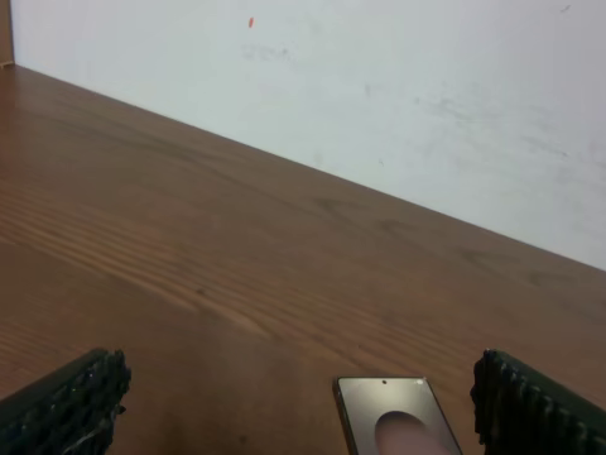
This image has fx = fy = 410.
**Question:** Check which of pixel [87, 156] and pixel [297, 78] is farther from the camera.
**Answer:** Looks like pixel [297, 78].

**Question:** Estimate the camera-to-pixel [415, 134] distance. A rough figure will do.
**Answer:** I'd estimate 57 cm.

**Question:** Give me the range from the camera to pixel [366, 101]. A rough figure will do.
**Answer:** About 56 cm.

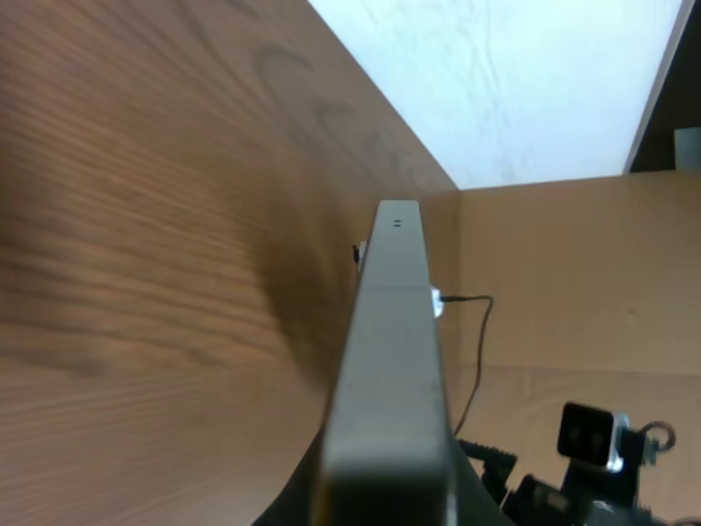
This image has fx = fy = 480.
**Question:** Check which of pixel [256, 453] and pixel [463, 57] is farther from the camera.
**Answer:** Looks like pixel [463, 57].

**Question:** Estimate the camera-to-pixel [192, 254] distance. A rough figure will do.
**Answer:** I'd estimate 33 cm.

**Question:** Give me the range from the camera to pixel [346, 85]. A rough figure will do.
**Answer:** About 57 cm.

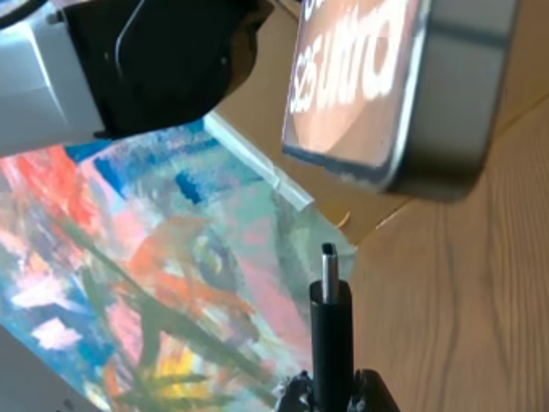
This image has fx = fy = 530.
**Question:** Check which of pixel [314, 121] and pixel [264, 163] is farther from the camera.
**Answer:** Looks like pixel [264, 163].

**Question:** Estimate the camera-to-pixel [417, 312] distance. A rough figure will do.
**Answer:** I'd estimate 55 cm.

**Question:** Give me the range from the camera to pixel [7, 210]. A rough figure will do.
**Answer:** About 109 cm.

